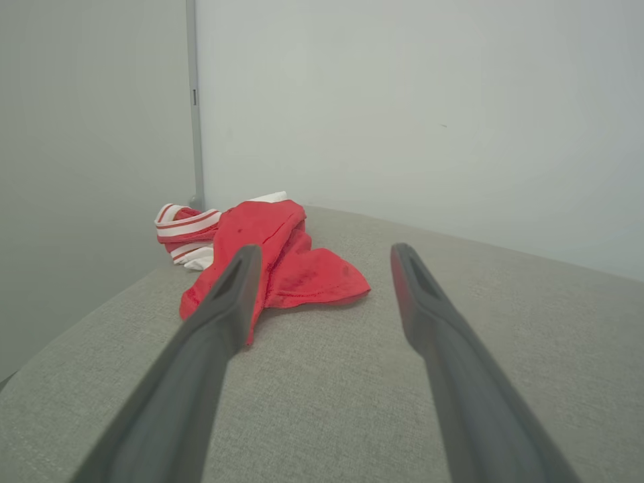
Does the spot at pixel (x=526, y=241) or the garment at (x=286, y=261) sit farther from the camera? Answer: The spot at pixel (x=526, y=241) sits farther back.
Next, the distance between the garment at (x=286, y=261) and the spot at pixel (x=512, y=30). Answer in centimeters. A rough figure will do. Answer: Around 57 centimeters, point to point.
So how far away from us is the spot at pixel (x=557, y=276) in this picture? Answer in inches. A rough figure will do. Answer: Estimated at 16 inches.
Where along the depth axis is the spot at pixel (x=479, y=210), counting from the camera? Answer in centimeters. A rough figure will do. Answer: Depth: 67 centimeters.
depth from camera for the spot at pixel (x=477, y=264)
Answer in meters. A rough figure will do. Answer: Roughly 0.43 meters from the viewpoint.
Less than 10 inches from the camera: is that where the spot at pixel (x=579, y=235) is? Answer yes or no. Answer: No
